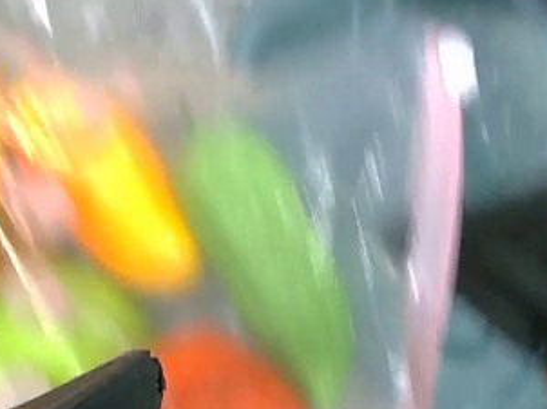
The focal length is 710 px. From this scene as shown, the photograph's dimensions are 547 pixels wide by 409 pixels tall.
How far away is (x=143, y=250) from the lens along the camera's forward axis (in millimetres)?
306

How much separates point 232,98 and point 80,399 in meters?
0.345

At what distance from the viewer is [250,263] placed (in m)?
0.288

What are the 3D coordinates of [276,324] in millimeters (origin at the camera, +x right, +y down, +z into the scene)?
(1, 49, 291)

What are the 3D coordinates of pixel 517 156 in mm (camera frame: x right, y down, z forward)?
(191, -39, 544)

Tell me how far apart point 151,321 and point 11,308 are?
0.179 feet

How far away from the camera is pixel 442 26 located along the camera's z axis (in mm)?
534

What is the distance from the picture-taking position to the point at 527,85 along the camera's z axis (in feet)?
1.849

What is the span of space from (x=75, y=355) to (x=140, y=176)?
0.079m

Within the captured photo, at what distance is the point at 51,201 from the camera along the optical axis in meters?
0.308

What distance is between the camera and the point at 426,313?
275 millimetres

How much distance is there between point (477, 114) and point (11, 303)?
36.4 cm

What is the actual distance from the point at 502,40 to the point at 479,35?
0.025 metres

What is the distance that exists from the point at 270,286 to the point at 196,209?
4.4cm

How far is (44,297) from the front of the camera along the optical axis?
0.999 feet

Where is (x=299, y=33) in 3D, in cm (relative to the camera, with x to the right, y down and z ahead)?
(1.9, -11.0, 47.9)

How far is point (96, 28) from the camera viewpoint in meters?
0.422

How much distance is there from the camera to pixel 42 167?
309 mm
